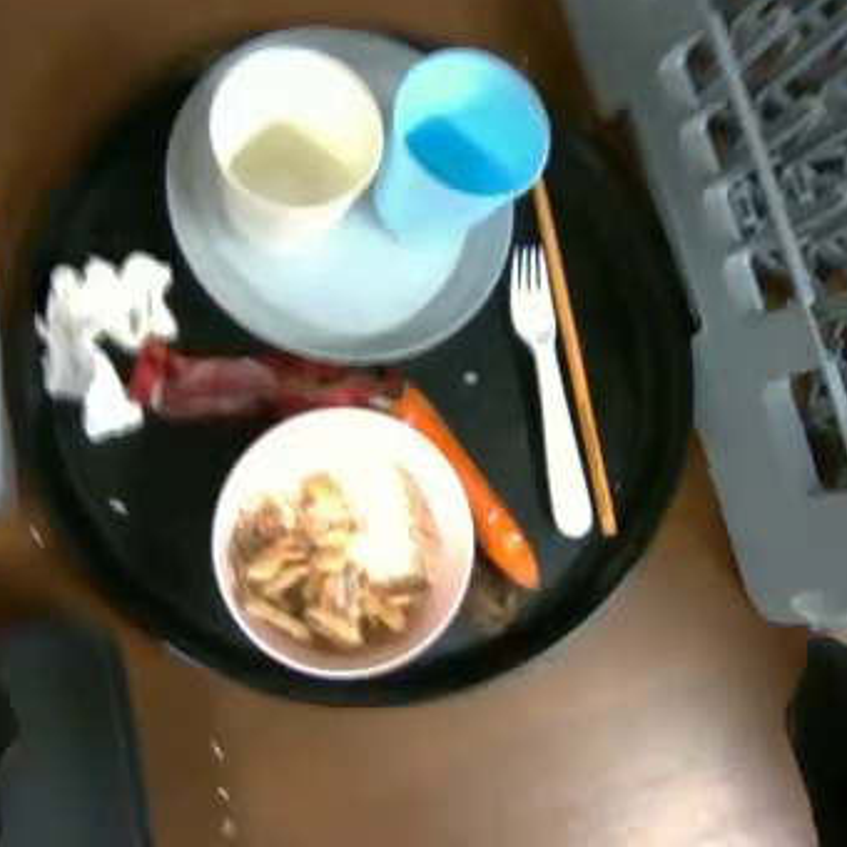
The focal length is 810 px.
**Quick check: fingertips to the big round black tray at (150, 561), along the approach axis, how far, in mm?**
239mm in the pointing direction.

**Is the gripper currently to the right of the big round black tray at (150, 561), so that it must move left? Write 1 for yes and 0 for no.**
1

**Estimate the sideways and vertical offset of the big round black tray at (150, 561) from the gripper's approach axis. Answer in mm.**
It's 122mm left and 165mm down in the gripper's frame.

